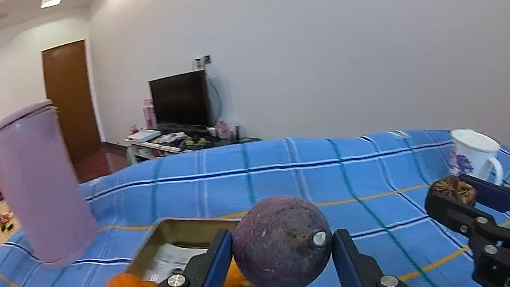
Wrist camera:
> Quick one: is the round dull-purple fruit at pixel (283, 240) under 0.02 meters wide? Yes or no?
no
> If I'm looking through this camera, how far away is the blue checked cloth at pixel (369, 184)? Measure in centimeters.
Its depth is about 38.1 centimeters.
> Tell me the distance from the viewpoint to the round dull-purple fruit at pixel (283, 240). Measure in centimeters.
Roughly 9.9 centimeters.
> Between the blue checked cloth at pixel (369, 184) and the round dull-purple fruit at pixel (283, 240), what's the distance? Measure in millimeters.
About 318 millimeters.
